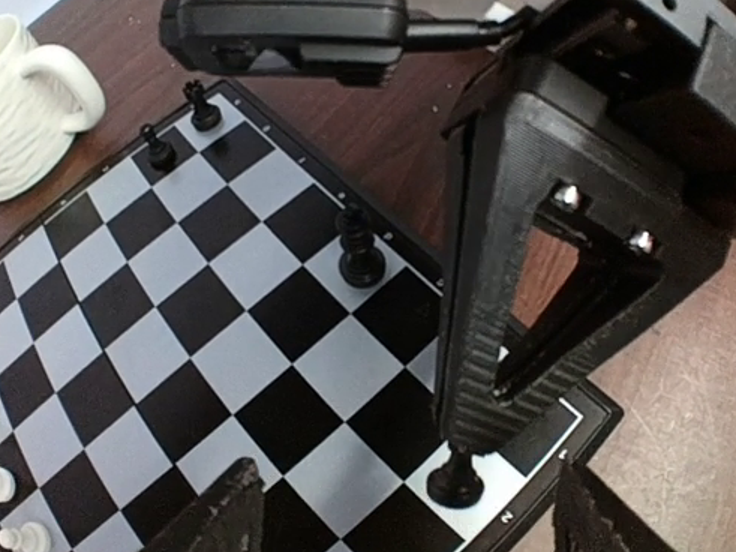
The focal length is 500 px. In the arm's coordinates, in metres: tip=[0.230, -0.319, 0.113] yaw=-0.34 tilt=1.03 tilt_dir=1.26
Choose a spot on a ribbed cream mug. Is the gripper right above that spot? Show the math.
Ribbed cream mug: at (3, 102)
Going straight down, the gripper lands at: (418, 506)
Gap right in the image ~ -0.235 m
Gap up in the image ~ 0.173 m
Image right, in the arm's axes = (cos(yaw), sin(yaw)) = (cos(-0.34), sin(-0.34)) = (0.943, -0.333)
Image up, in the arm's axes = (-sin(yaw), cos(yaw)) = (0.333, 0.943)
Move = gap right * image right + gap up * image up = -0.235 * (0.943, -0.333) + 0.173 * (0.333, 0.943) = (-0.164, 0.241) m
New position = tip + move = (0.230, -0.319) + (-0.164, 0.241) = (0.066, -0.078) m
Distance to move = sqrt((-0.164)**2 + 0.241**2) = 0.292 m
Lined up (within 0.02 m)? 0.292 >= 0.02, so no
